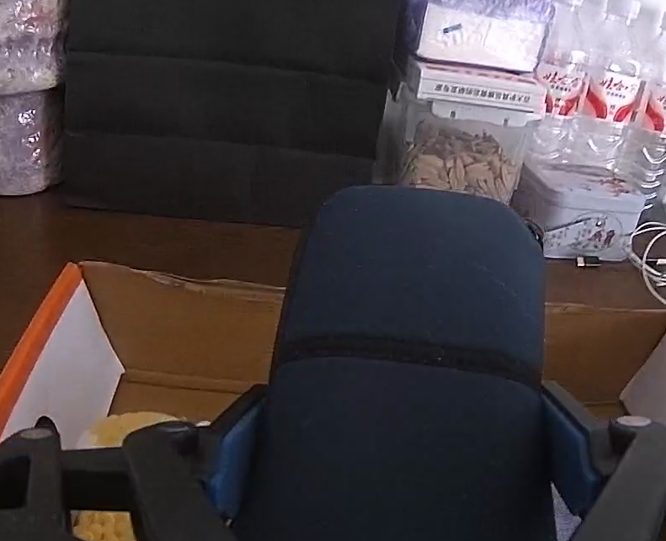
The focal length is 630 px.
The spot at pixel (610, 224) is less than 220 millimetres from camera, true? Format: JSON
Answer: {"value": false}
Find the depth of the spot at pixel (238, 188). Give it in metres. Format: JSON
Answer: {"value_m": 0.498}
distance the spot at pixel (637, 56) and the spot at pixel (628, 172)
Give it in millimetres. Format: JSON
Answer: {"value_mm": 119}
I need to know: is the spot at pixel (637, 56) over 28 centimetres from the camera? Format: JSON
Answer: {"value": true}
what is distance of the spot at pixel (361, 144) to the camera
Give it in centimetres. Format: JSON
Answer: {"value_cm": 48.2}
